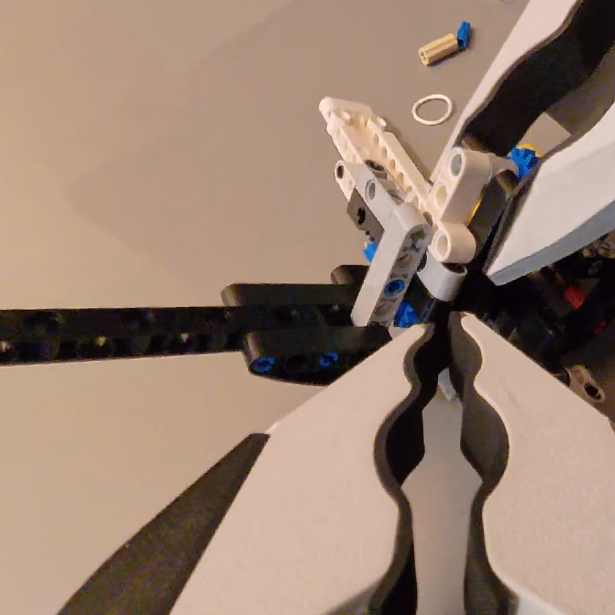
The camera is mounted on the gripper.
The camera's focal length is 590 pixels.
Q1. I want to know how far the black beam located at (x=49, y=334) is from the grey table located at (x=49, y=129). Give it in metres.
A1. 0.204 m or so.

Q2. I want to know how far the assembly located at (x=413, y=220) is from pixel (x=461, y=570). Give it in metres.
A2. 0.094 m or so.

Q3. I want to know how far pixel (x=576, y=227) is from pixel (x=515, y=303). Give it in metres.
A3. 0.038 m or so.

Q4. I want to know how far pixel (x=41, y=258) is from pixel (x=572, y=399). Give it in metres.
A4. 0.222 m or so.

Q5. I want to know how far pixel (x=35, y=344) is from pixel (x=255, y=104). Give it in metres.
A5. 0.184 m or so.

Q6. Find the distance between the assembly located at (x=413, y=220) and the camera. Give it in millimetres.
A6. The camera is 136 mm from the assembly located at (x=413, y=220).

